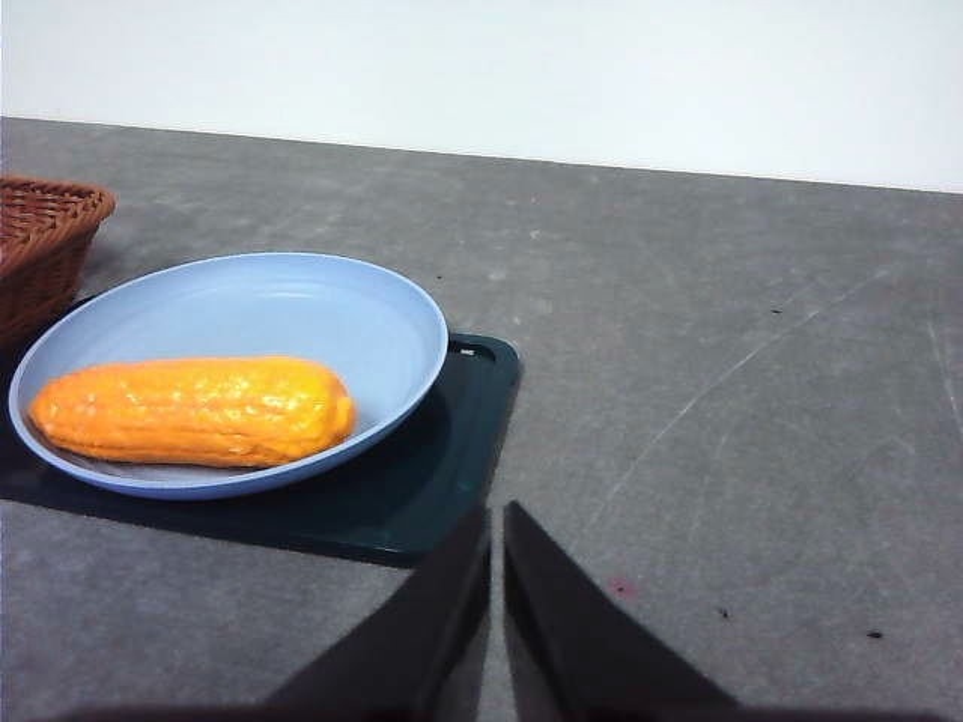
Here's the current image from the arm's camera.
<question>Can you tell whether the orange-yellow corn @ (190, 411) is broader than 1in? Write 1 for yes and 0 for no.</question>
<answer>1</answer>
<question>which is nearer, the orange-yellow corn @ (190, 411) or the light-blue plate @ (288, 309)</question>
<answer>orange-yellow corn</answer>
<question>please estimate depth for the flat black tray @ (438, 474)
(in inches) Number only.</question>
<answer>12.0</answer>
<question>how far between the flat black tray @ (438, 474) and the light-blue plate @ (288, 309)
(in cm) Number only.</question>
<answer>16.6</answer>
